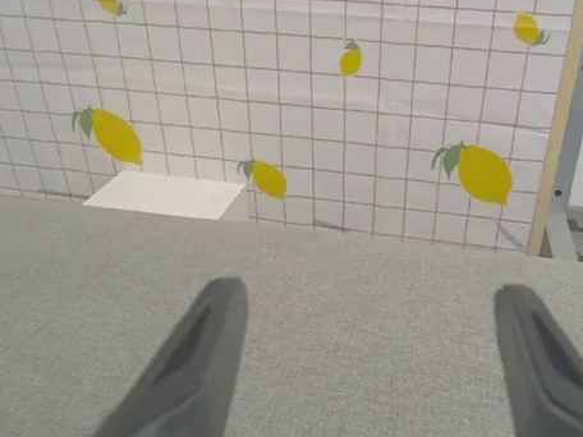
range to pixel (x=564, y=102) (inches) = 29.8
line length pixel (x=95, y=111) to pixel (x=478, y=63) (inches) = 22.0
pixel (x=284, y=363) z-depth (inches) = 12.7
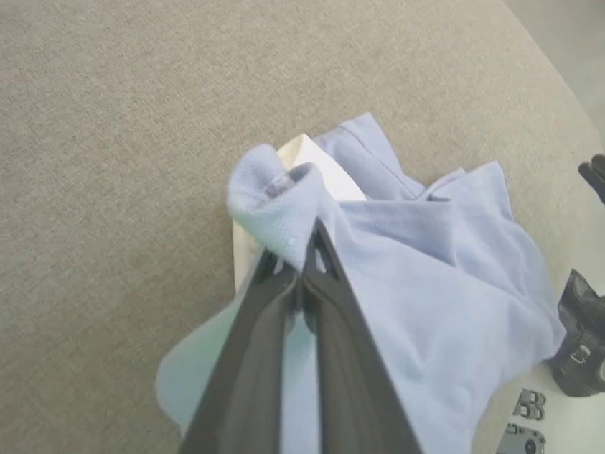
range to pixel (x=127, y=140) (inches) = 7.8
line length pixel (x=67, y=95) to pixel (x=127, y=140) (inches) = 1.7
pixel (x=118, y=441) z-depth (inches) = 6.2
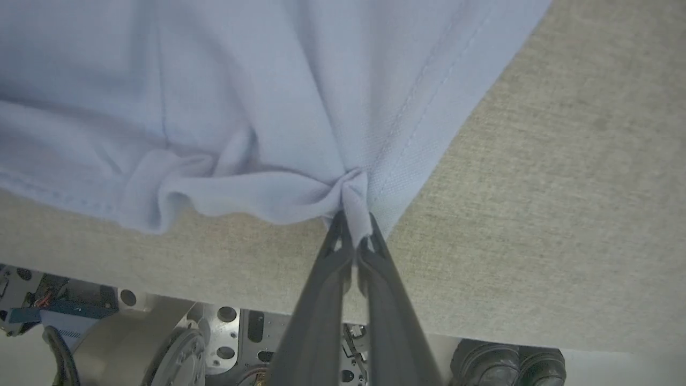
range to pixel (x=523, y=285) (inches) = 4.5
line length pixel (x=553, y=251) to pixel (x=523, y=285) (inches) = 0.8
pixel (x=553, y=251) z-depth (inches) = 4.3
